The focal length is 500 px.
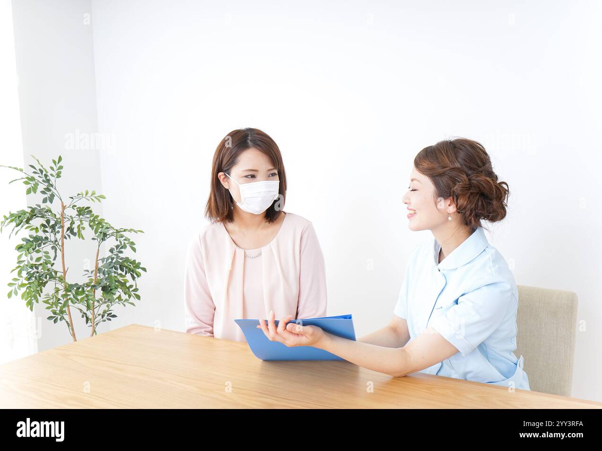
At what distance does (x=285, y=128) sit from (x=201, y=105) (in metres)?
0.65

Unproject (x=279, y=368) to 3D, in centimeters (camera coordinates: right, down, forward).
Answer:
(-6, 39, 135)

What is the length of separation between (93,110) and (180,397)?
2989 mm

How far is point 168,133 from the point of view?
338 centimetres

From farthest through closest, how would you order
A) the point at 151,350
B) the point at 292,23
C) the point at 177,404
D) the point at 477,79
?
the point at 292,23
the point at 477,79
the point at 151,350
the point at 177,404

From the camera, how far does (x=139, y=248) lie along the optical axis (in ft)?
11.8

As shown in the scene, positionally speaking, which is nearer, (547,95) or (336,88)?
(547,95)

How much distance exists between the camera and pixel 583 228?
2.19 meters

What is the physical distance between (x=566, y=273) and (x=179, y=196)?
2355 mm

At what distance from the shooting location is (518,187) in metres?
2.34

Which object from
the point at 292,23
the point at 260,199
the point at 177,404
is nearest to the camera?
the point at 177,404

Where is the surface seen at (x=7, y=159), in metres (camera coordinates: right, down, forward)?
(-1.79, -0.40, 3.05)

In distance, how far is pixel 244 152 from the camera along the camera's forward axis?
203cm

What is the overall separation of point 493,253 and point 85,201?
9.59 feet

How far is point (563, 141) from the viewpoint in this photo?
2.21 m

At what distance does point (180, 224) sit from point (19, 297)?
42.3 inches

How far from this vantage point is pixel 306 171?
293cm

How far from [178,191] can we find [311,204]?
100cm

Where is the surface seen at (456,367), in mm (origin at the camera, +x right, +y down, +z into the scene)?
(467, 428, 1504)

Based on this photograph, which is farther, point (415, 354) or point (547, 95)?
point (547, 95)

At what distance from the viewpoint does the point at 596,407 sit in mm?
1094

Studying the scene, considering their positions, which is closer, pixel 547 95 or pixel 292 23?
pixel 547 95

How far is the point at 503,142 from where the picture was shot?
234cm
